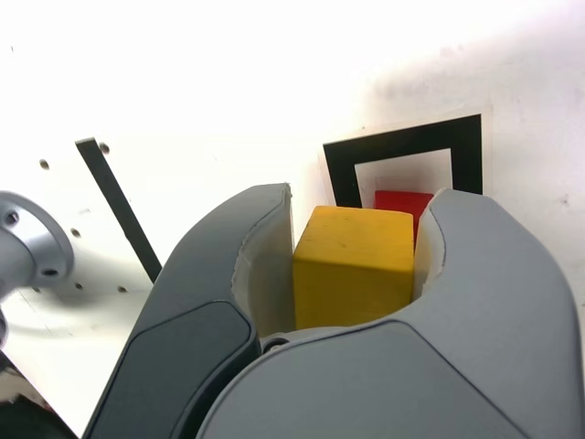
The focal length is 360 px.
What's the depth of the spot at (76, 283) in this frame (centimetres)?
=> approximately 36.3 centimetres
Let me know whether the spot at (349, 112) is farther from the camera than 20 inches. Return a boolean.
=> false
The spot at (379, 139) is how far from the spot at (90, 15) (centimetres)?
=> approximately 20.3 centimetres
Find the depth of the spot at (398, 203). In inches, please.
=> approximately 9.3 inches
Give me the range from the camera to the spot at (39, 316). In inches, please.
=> approximately 16.0 inches
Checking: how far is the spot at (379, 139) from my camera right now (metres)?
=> approximately 0.232 metres
